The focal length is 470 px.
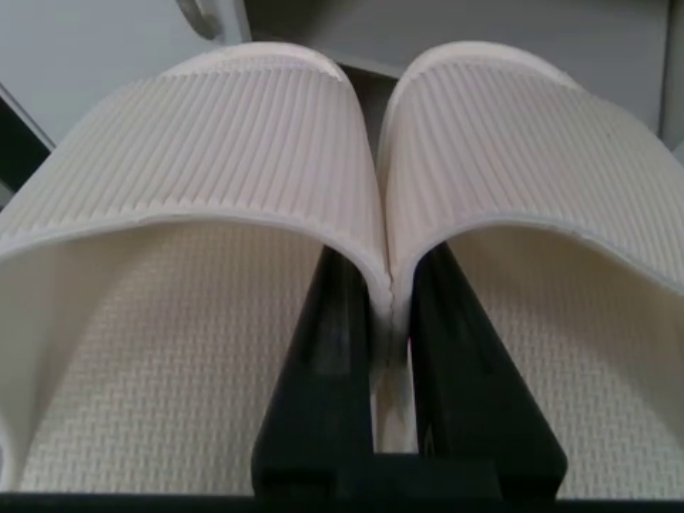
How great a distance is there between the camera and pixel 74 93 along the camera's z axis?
0.43 metres

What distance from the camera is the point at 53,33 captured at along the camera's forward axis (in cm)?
36.5

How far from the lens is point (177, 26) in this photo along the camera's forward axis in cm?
31.2

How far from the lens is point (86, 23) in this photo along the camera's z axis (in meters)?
0.34

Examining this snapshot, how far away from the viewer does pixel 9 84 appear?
1.494 ft

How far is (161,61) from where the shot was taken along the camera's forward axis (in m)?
0.35
